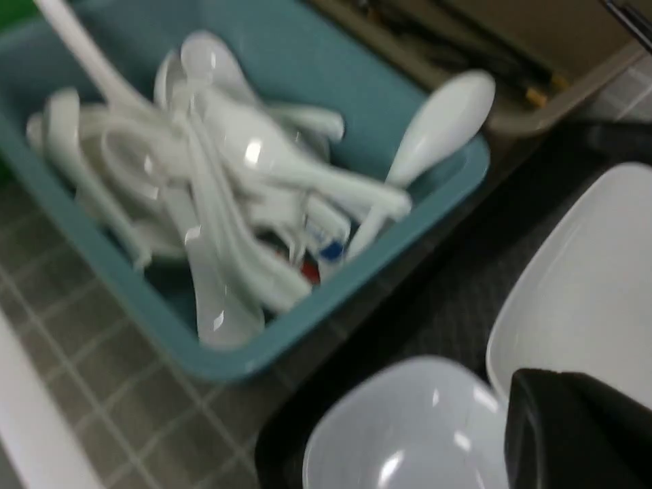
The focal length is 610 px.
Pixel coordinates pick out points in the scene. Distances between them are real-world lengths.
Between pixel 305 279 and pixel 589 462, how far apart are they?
0.330m

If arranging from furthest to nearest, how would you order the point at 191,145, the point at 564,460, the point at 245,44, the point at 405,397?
1. the point at 245,44
2. the point at 191,145
3. the point at 405,397
4. the point at 564,460

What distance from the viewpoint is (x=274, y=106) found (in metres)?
0.499

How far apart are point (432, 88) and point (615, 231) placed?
0.171 m

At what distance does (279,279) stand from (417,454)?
138 millimetres

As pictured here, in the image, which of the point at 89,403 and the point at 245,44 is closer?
the point at 89,403

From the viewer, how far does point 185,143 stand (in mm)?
425

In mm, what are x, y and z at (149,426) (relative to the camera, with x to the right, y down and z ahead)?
(-104, 108, 362)

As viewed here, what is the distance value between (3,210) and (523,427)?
0.451 meters

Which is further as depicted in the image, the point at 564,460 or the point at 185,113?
the point at 185,113

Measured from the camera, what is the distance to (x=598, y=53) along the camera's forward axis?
1.754ft

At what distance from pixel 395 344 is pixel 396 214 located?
0.090 m

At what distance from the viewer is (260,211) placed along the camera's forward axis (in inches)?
16.54

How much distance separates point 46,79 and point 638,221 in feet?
1.450

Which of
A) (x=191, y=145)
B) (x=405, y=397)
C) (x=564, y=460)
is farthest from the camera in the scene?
(x=191, y=145)

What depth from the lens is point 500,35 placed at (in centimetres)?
58.8

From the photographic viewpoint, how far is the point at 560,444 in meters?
0.087

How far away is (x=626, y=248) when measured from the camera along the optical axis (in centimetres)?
44.2

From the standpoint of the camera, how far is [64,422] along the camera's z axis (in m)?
0.220

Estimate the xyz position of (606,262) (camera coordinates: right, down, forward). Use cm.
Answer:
(19.8, 1.3, 43.5)

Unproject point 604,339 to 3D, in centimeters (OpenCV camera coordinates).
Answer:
(18.1, 6.2, 39.9)

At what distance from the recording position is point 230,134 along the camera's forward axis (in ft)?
1.384
